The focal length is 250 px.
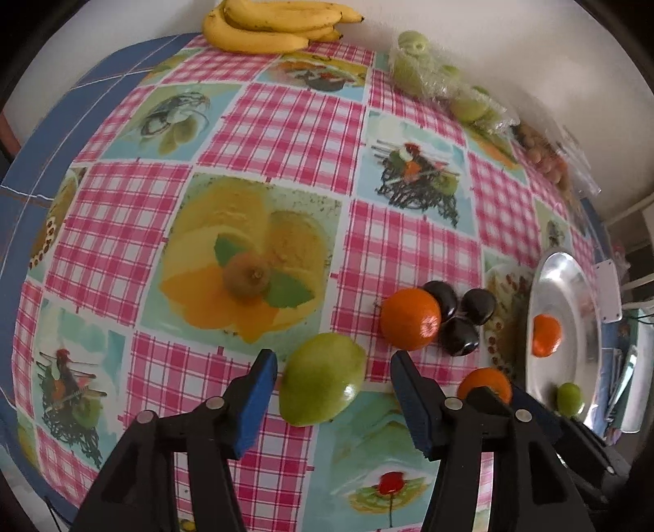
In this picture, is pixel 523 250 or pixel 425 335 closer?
pixel 425 335

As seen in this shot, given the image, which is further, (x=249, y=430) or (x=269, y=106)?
(x=269, y=106)

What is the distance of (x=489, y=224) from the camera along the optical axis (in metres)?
0.203

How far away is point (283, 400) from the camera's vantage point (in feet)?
0.394

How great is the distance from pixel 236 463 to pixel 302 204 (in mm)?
172

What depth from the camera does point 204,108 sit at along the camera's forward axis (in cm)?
16.6

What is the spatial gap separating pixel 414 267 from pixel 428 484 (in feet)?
0.540

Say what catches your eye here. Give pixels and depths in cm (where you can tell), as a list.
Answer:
- plate (572,287)
- green fruit (323,379): 11.7 cm

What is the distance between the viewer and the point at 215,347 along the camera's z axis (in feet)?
0.431

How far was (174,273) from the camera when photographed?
0.135 metres

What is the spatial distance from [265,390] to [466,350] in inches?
5.05

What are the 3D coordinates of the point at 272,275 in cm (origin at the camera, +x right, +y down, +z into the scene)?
(-3.6, -0.7, 14.9)

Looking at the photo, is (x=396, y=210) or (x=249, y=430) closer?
(x=249, y=430)

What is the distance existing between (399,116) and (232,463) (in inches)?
12.81

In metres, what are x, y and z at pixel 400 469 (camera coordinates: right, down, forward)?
(0.047, 0.123, 0.134)

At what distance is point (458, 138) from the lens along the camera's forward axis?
22.6 centimetres

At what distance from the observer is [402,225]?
0.582 ft

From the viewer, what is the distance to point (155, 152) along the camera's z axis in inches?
5.82
